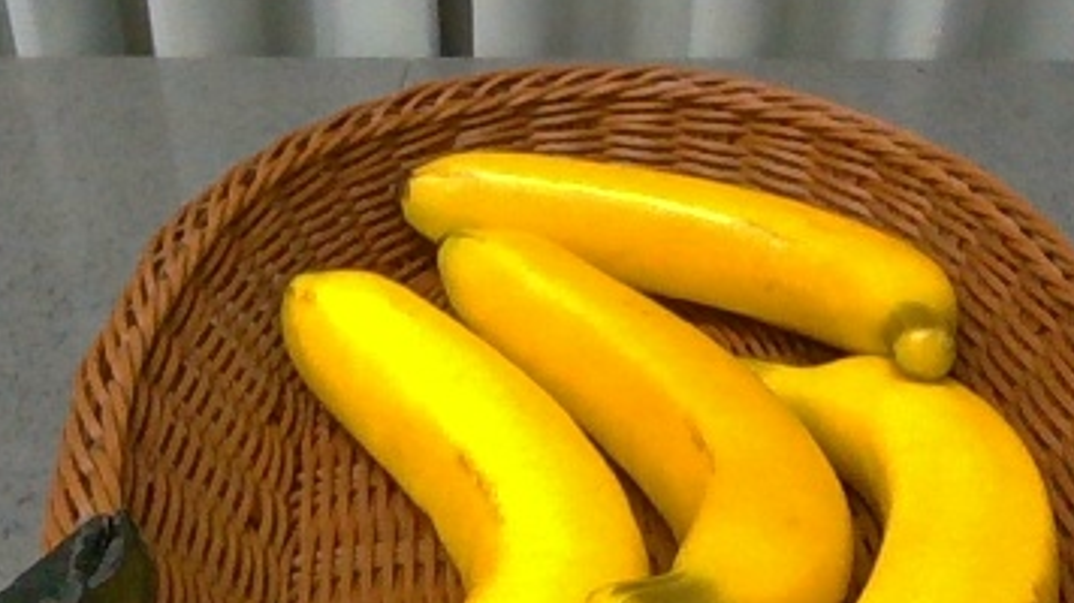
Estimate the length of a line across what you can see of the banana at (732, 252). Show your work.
True size ≈ 17.4 cm
Opposite edges: (422, 164), (953, 316)
Apparent size = √((953 − 422)² + (316 − 164)²) = 552 px
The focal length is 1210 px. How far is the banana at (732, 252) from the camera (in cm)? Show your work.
Distance = focal length × true size ÷ apparent size = 1210 × 17.4 ÷ 552 = 38.1 cm
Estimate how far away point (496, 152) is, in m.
0.430
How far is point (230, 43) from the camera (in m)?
0.655
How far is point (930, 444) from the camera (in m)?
0.285
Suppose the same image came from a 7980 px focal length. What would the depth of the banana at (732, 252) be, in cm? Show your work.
Distance = focal length × true size ÷ apparent size = 7980 × 17.4 ÷ 552 = 251.5 cm
